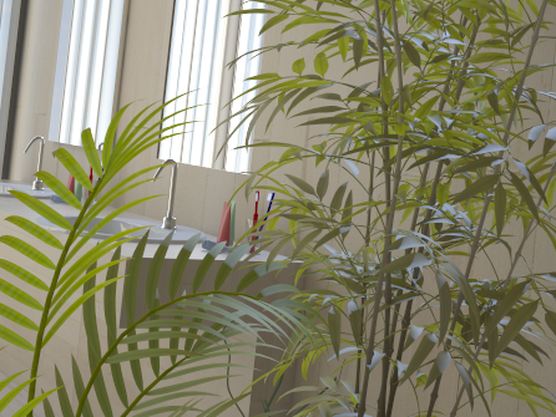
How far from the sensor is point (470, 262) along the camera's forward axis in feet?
5.68

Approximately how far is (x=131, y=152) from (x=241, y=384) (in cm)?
178

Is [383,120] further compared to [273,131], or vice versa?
[273,131]

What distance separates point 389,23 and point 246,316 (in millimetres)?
1270

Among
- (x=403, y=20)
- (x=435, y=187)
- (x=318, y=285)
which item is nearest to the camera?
(x=435, y=187)

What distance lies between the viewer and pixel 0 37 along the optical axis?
5037 mm

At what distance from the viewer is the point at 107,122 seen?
4184 mm

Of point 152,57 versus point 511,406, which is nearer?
point 511,406

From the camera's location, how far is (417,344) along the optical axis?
260 cm

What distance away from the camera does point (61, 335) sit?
4.14 m

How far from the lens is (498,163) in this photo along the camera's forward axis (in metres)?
1.52

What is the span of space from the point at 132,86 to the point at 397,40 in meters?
2.56

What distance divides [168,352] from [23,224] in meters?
0.27

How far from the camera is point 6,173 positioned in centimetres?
520

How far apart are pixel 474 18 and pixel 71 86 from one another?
307 cm

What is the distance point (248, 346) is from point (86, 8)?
2006 millimetres

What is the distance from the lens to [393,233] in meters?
1.73

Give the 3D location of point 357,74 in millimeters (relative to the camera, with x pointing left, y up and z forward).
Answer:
(-206, 351, 2858)

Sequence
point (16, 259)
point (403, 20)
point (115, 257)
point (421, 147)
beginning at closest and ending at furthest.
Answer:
point (115, 257) → point (421, 147) → point (403, 20) → point (16, 259)

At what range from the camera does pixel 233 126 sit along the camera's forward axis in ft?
11.2

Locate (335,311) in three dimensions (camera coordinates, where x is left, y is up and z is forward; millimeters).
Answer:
(-91, -161, 1746)

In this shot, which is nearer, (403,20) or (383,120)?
(383,120)

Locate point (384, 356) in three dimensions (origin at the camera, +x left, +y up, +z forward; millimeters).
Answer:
(-172, -237, 1799)
